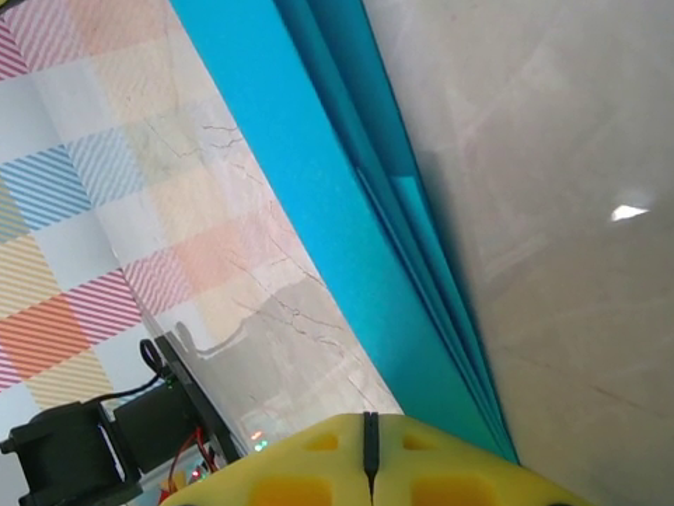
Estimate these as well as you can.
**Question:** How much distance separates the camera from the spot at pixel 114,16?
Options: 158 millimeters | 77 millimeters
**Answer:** 158 millimeters

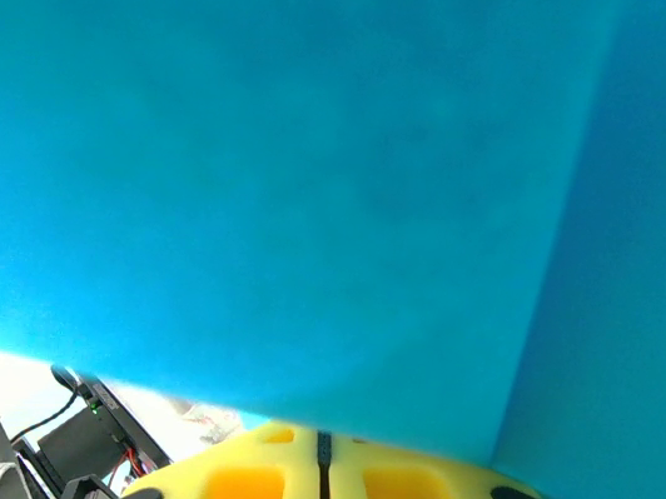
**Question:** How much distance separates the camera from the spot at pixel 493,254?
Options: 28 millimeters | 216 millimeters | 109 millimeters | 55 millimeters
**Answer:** 55 millimeters

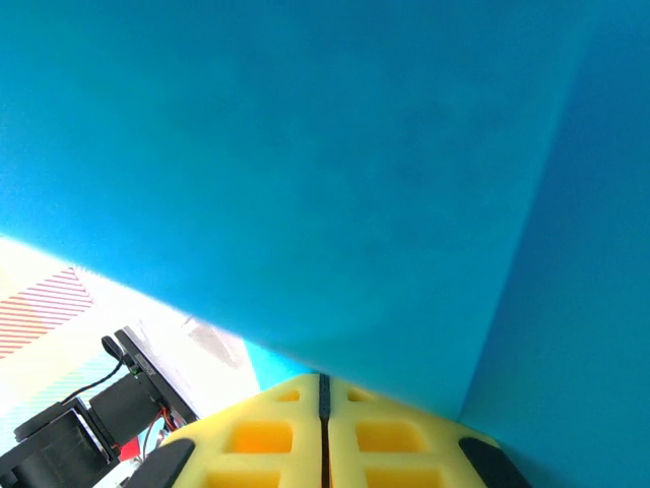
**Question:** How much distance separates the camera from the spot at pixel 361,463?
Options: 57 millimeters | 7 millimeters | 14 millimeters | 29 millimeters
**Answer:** 57 millimeters

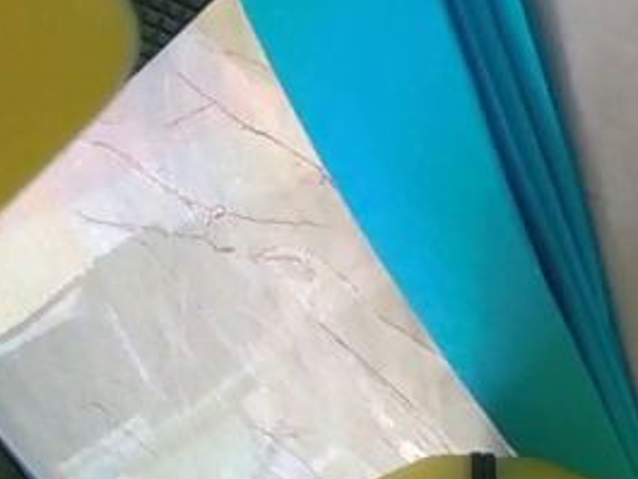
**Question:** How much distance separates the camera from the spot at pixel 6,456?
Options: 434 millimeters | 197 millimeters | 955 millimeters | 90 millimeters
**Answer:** 434 millimeters

